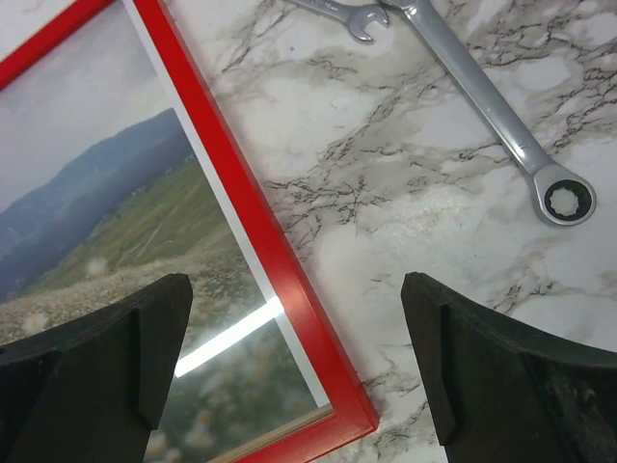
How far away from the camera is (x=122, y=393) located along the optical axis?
0.316 ft

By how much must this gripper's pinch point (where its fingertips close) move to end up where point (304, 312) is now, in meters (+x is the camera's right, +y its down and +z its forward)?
(0.001, 0.035, 0.114)

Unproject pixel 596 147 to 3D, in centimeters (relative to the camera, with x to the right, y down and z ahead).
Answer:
(18.5, -5.6, 24.2)

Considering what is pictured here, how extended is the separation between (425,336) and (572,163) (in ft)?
0.653

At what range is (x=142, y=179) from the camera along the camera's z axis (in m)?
0.317

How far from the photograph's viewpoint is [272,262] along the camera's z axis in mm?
272

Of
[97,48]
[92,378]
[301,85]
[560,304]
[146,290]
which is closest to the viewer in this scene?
[92,378]

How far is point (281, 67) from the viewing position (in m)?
0.306

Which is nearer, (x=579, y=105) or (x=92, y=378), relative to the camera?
(x=92, y=378)

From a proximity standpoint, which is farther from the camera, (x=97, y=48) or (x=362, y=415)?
(x=97, y=48)

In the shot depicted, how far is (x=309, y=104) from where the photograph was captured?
296 millimetres

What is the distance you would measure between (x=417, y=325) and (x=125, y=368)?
0.090 metres

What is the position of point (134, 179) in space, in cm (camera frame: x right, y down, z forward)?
(-14.9, -4.5, 31.8)

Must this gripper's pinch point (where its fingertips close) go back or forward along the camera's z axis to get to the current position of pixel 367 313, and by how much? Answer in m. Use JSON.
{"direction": "forward", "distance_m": 0.119}

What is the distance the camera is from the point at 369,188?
277mm

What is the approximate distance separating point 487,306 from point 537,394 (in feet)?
0.665

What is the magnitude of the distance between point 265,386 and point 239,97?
0.745 feet

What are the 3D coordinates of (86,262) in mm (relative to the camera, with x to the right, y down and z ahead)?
(-192, 25, 321)

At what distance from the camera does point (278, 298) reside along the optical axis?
272mm

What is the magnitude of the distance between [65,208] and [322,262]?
23.8 centimetres

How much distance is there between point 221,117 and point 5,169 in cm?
23.3

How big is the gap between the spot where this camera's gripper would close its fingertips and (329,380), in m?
0.133

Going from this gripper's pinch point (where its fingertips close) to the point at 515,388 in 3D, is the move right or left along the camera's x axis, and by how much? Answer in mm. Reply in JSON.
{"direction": "right", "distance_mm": 44}

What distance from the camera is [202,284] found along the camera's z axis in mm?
291

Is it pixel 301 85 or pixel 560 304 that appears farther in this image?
pixel 301 85

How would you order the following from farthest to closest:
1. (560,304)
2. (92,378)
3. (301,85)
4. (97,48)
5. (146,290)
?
1. (97,48)
2. (301,85)
3. (560,304)
4. (146,290)
5. (92,378)

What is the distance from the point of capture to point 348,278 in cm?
27.4
